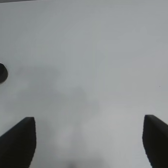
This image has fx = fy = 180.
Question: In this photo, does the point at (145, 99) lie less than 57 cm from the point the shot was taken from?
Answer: yes

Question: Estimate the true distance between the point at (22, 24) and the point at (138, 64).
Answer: Roughly 34.7 cm.

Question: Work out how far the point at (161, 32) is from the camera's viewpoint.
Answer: 47.1 cm from the camera.

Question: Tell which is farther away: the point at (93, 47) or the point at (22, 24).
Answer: The point at (22, 24).

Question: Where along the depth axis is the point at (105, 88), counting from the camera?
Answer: The point at (105, 88) sits about 39.8 cm away.

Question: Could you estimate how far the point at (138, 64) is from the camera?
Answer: Depth: 42.3 cm.

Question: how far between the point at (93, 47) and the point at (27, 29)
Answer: It comes to 20.2 cm.

